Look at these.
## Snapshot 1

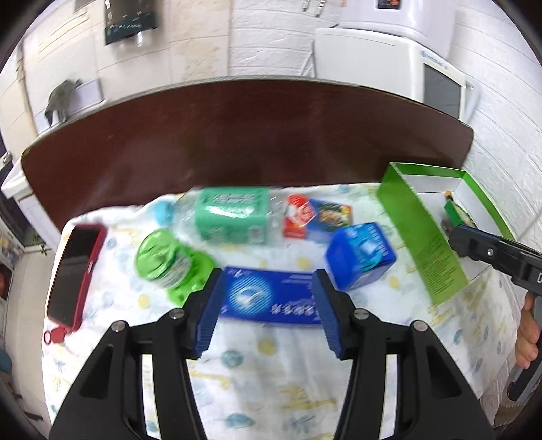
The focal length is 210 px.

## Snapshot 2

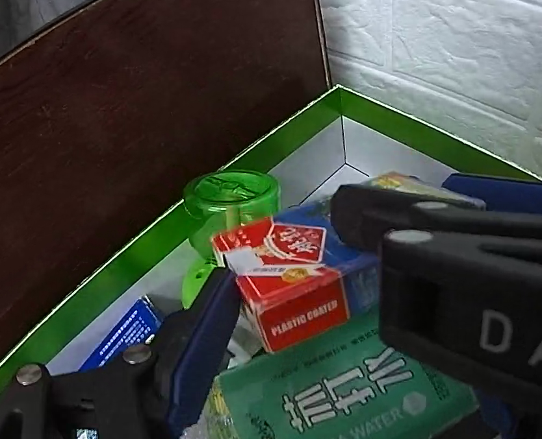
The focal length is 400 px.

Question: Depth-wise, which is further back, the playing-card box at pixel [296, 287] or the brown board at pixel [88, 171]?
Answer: brown board

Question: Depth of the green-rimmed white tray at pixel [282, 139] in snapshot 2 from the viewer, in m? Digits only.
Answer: 0.220

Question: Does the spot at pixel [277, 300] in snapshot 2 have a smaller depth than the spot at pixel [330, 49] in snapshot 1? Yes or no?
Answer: yes

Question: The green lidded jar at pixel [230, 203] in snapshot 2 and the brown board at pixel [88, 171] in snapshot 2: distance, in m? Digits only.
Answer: 0.068

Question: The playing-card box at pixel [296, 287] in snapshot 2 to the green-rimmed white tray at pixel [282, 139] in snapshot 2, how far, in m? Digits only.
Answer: 0.127

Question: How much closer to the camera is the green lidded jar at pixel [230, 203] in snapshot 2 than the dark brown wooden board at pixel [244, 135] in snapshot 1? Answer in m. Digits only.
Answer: 0.043

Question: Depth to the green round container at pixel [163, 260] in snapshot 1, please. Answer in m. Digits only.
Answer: 0.137

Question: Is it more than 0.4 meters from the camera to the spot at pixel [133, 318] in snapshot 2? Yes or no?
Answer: no

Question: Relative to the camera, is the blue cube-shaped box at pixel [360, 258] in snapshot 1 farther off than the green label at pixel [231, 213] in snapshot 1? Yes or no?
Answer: no

